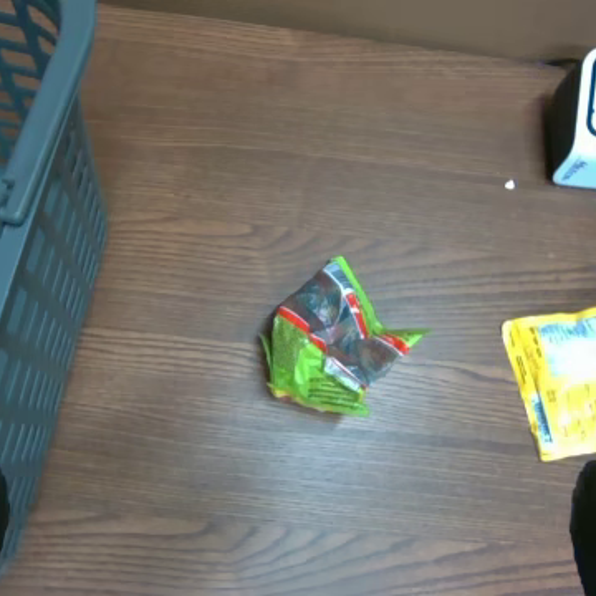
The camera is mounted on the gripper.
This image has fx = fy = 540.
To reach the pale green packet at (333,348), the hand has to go right.
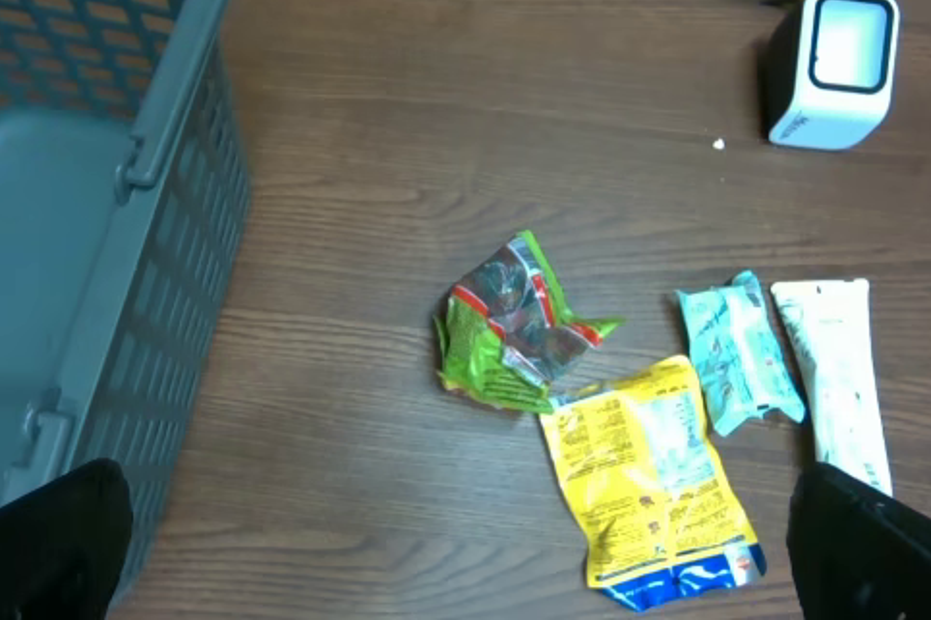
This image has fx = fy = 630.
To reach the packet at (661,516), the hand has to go right.
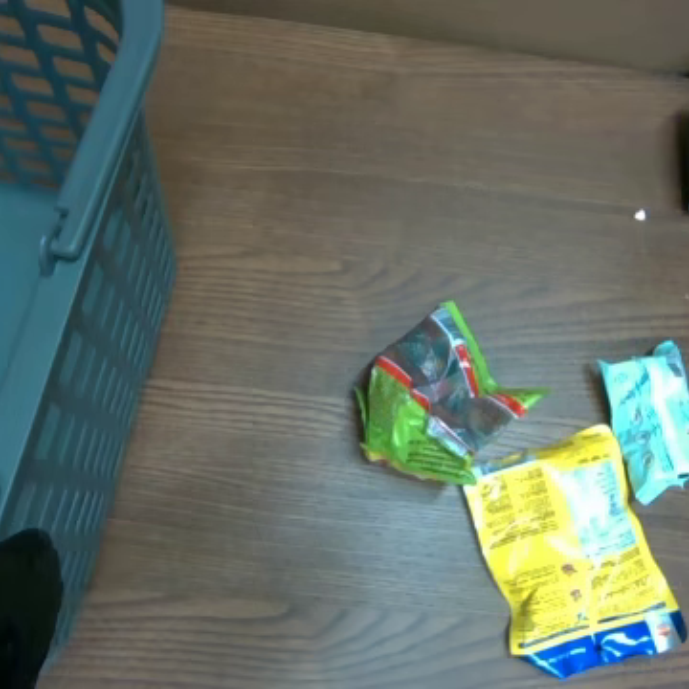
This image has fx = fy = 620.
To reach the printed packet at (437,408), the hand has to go right.
